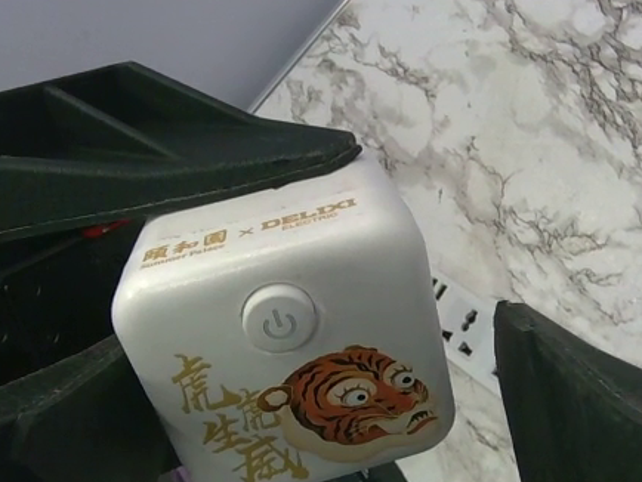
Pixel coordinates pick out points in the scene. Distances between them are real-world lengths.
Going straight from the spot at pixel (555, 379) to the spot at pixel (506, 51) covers 452 mm.
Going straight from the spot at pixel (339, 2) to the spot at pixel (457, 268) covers 360 mm.
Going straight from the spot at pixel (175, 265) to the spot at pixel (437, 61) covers 484 mm.
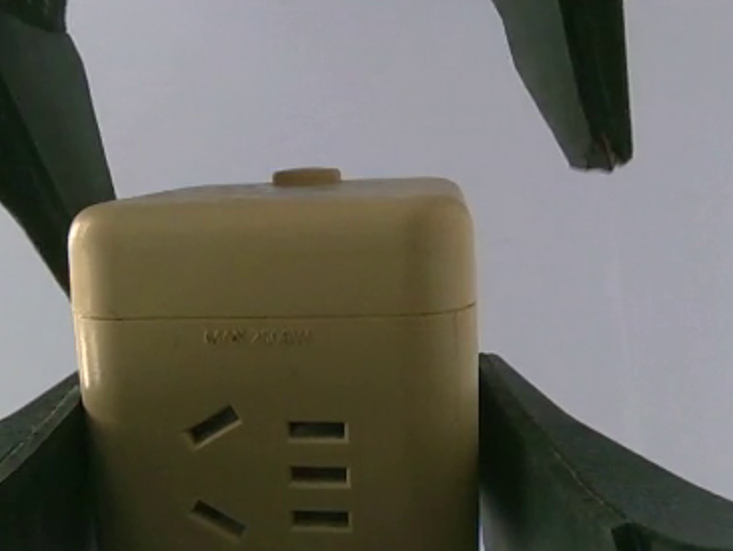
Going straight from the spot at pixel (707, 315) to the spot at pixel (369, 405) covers 591 mm.
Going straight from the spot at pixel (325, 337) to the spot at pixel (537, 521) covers 35 mm.
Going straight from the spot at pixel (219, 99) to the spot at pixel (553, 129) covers 641 mm.
